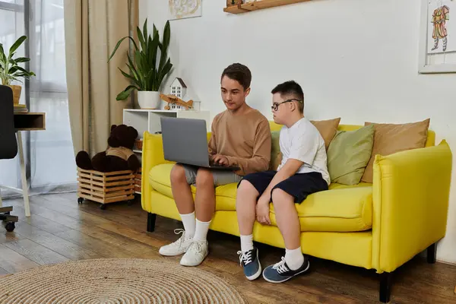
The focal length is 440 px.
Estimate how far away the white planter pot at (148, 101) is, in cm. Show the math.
Opposite edges: (137, 99), (160, 99)
Real span ≈ 17.7 cm
Span in pixels = 160 − 137 = 23 px
Depth = focal length × real span / span in pixels = 440 × 17.7 / 23 = 338.6 cm
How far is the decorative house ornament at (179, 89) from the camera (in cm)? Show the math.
Opposite edges: (178, 77), (178, 97)
Real span ≈ 15.7 cm
Span in pixels = 97 − 77 = 20 px
Depth = focal length × real span / span in pixels = 440 × 15.7 / 20 = 345.4 cm
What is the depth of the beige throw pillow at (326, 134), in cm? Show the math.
Opposite edges: (326, 119), (326, 150)
Real span ≈ 15.8 cm
Span in pixels = 150 − 119 = 31 px
Depth = focal length × real span / span in pixels = 440 × 15.8 / 31 = 224.3 cm
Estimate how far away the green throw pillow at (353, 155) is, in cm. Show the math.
Opposite edges: (350, 130), (350, 185)
Real span ≈ 26.7 cm
Span in pixels = 185 − 130 = 55 px
Depth = focal length × real span / span in pixels = 440 × 26.7 / 55 = 213.6 cm
